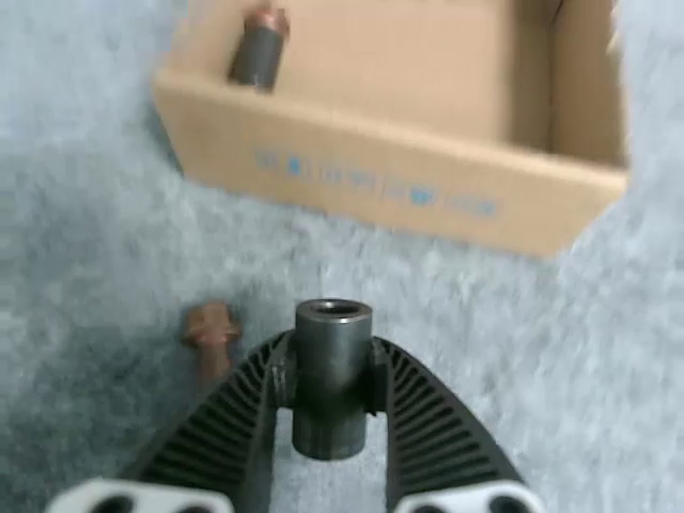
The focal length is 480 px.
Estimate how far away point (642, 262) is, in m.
0.196
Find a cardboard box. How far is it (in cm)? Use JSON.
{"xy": [462, 120], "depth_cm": 21.9}
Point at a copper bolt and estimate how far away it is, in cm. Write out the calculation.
Pixel: (212, 330)
Opposite edges: (196, 348), (240, 331)
Size in pixels = sqrt((240 - 196)^2 + (348 - 331)^2) = 47 px
True size ≈ 1.5 cm
Depth = focal length * true size / size in pixels = 480 * 1.5 / 47 = 15.3 cm
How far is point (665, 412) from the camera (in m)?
0.169
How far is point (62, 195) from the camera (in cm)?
18.2
